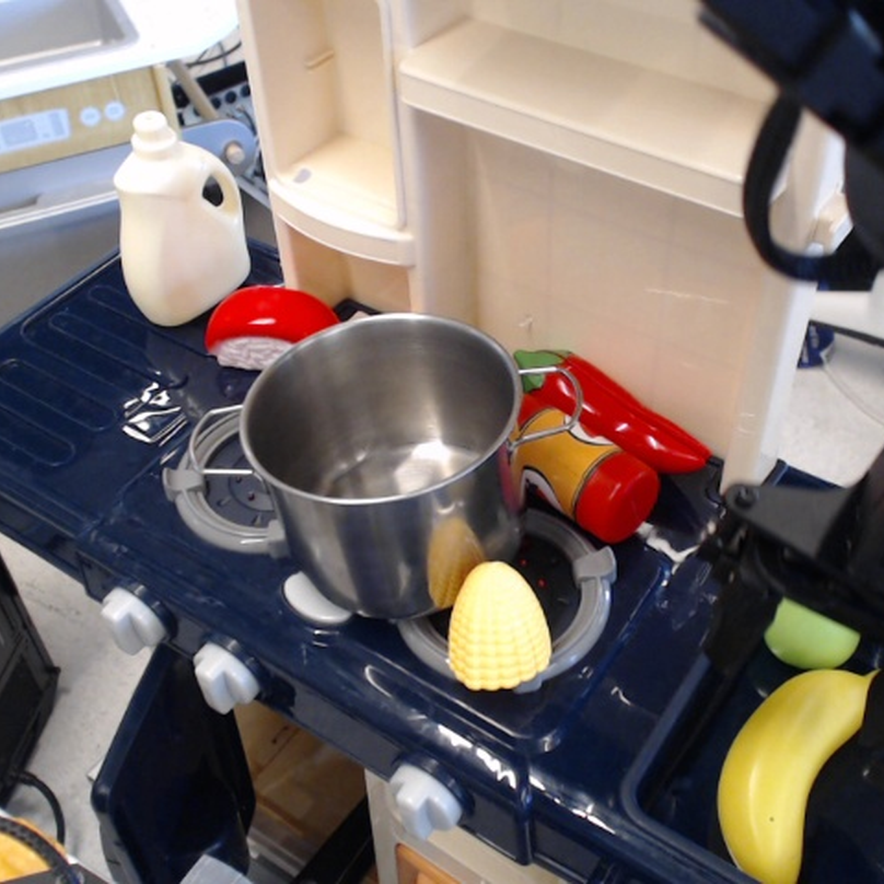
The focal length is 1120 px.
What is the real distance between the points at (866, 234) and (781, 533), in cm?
13.9
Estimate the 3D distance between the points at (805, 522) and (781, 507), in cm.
0.8
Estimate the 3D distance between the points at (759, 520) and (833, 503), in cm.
2.6
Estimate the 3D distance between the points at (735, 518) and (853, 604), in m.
0.043
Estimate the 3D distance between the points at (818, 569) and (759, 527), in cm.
2.9
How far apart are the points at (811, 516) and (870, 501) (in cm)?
1.7
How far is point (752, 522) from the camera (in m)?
0.311
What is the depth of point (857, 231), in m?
0.185
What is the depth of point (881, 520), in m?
0.291
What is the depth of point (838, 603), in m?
0.323
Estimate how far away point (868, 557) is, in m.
0.296
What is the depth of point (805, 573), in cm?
32.5
